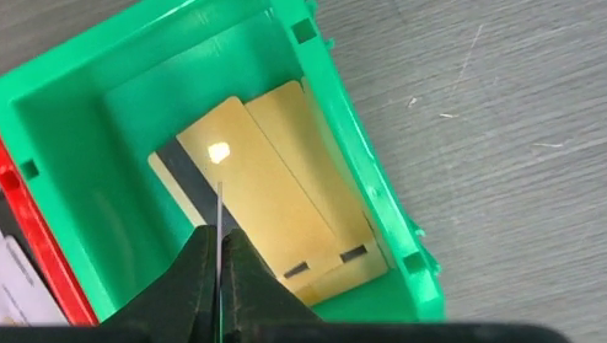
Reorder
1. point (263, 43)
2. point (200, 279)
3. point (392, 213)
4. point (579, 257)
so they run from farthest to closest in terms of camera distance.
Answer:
point (579, 257), point (263, 43), point (392, 213), point (200, 279)

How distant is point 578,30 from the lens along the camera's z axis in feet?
0.84

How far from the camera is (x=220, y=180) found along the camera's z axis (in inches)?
9.94

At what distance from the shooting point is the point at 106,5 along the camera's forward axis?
0.826ft

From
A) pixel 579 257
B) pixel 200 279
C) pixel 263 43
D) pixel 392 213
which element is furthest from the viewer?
pixel 579 257

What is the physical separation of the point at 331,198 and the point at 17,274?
0.16 metres

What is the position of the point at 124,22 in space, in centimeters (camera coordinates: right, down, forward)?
(-6.2, -5.2, 17.8)

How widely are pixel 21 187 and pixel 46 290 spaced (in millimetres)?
92

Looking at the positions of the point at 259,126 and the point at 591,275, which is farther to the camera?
the point at 591,275

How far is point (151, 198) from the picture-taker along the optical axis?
0.854 ft

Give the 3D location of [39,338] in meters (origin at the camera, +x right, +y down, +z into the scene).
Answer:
(-0.017, 0.011, 0.031)

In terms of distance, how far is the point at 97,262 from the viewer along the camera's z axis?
19.0 cm

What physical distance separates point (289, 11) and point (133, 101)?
11.2 centimetres

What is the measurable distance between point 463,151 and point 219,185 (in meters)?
0.12

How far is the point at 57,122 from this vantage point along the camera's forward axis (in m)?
0.21

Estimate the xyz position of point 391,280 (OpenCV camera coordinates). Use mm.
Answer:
(40, 51, 257)

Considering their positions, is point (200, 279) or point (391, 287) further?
point (391, 287)

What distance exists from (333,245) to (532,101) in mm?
113

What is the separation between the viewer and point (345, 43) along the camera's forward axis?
256mm

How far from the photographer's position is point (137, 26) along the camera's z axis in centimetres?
17.9

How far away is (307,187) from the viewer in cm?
25.7

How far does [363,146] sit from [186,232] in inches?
4.65

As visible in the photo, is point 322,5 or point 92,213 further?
point 322,5
